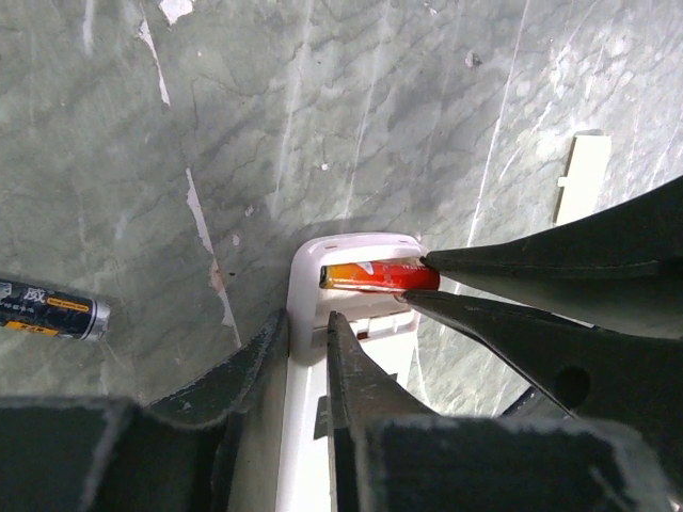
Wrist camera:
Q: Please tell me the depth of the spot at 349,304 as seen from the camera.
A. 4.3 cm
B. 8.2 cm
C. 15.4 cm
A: C. 15.4 cm
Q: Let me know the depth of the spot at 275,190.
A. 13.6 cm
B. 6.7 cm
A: A. 13.6 cm
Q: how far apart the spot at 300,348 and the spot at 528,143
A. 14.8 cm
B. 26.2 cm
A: A. 14.8 cm
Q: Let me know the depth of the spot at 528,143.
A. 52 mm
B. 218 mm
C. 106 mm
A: B. 218 mm
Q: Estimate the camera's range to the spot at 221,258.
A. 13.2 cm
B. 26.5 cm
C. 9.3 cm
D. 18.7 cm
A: A. 13.2 cm
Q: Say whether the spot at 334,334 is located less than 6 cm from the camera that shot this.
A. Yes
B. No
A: B. No
